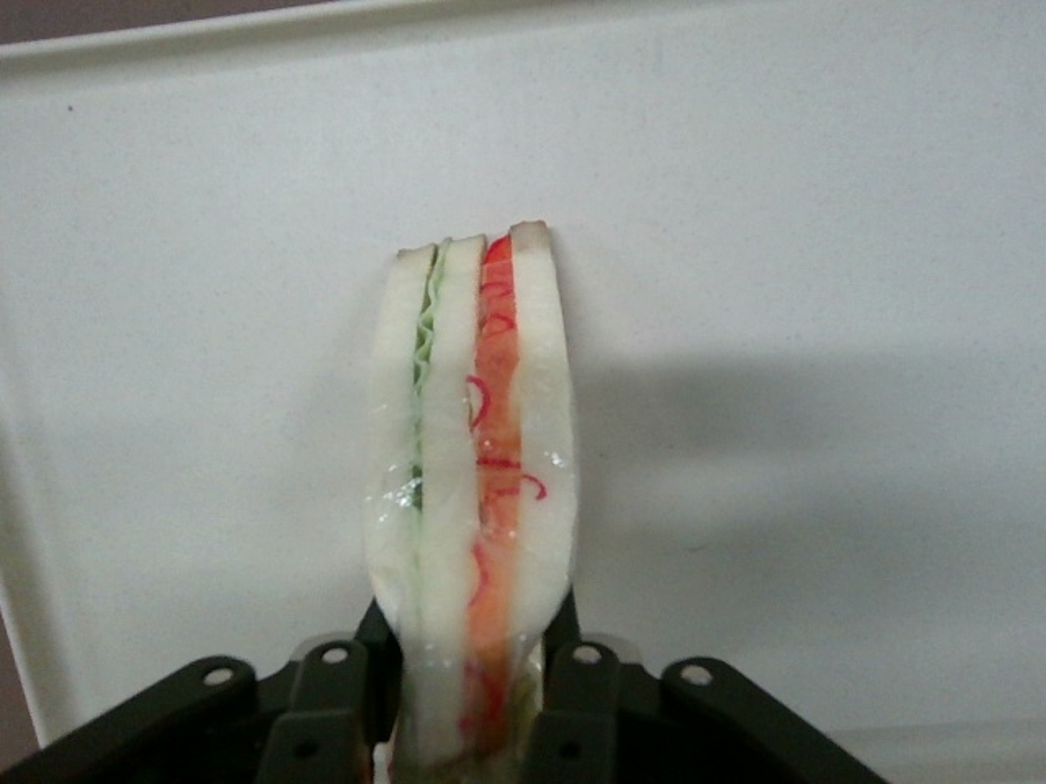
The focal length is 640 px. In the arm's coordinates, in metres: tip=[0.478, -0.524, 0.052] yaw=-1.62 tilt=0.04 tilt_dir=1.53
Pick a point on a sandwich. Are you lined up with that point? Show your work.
Sandwich: at (474, 490)
Spot straight below the gripper: (480, 603)
Error right in the image ≈ 0.002 m
Error up in the image ≈ 0.038 m
Image right, in the arm's axes = (cos(yaw), sin(yaw)) = (cos(-1.62), sin(-1.62)) = (-0.049, -0.999)
Image up, in the arm's axes = (-sin(yaw), cos(yaw)) = (0.999, -0.049)
Move = error right × image right + error up × image up = 0.002 × (-0.049, -0.999) + 0.038 × (0.999, -0.049) = (0.038, -0.004) m
New position = tip + move = (0.478, -0.524) + (0.038, -0.004) = (0.516, -0.528) m
Length of the move = √(0.038² + (-0.004)²) = 0.038 m
Lined up (within 0.02 m)? 0.038 ≥ 0.02, so no
